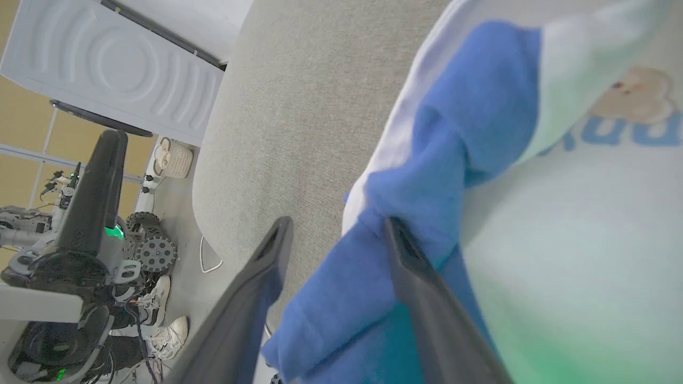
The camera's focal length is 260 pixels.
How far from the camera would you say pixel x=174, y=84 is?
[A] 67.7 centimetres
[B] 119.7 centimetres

B

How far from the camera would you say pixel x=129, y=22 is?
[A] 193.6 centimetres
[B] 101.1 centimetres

B

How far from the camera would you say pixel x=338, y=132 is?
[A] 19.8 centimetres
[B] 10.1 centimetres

A

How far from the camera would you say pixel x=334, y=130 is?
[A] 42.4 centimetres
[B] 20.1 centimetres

B

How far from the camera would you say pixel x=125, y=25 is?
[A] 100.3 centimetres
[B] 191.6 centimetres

A

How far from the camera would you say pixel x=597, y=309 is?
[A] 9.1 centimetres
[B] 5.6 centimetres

A

